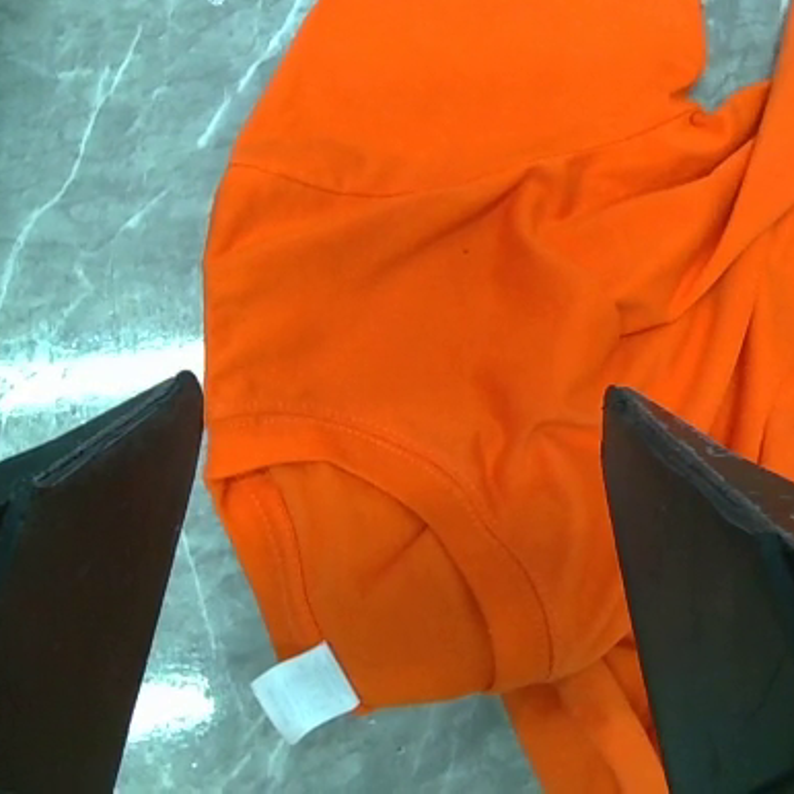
Q1. teleop here, will the white label fit between the pads at 1 centimeter open? Format: JSON
A1. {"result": false}

Q2. How far does the white label lie from the point of view of this shot? [cm] Format: JSON
A2. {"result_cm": 28}

